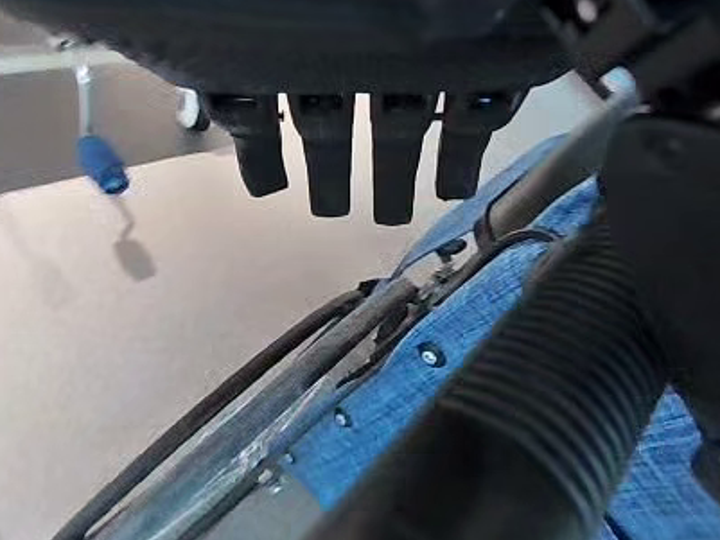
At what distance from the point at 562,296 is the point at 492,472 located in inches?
0.98

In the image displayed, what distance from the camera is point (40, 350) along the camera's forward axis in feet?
1.518

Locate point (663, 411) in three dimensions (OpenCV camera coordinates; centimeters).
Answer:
(9.4, 4.4, 16.5)

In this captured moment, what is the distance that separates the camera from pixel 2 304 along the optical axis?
470mm

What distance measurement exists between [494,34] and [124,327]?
1.644 feet

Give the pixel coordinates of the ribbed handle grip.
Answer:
(512, 460)

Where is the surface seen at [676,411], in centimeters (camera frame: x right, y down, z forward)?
(9.6, 4.3, 16.3)

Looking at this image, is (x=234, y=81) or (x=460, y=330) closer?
(x=234, y=81)

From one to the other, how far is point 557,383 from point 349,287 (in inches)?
22.12

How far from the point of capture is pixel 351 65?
7.0cm

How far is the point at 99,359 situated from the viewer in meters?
0.478

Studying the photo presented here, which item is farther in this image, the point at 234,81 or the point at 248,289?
the point at 248,289

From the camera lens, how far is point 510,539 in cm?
5.2

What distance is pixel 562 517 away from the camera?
0.182ft

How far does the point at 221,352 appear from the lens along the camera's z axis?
52.3 centimetres

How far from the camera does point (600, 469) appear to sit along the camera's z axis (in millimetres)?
60

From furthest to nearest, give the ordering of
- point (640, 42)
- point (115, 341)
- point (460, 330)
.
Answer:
point (115, 341) > point (460, 330) > point (640, 42)

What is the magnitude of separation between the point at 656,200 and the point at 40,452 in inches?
19.12
